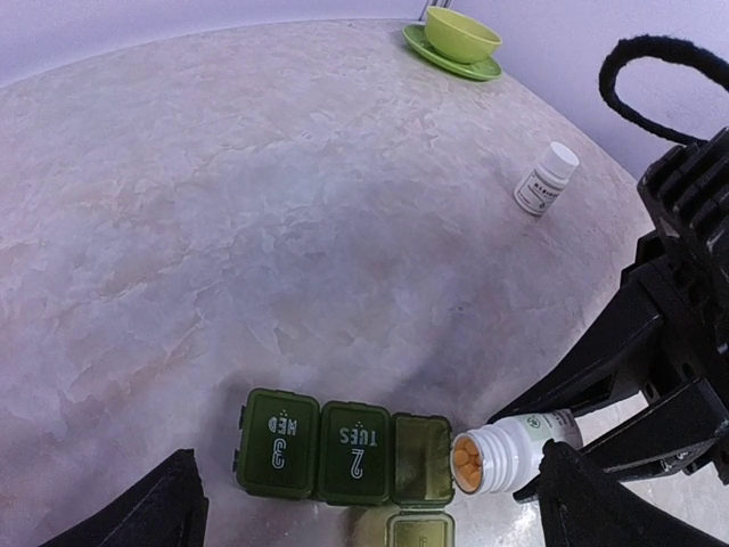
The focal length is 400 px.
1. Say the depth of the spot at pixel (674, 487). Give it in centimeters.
19.7 cm.
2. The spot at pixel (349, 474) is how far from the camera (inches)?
5.4 in.
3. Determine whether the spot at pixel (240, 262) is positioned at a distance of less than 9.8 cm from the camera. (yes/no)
No.
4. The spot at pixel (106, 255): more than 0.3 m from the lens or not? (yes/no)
No.
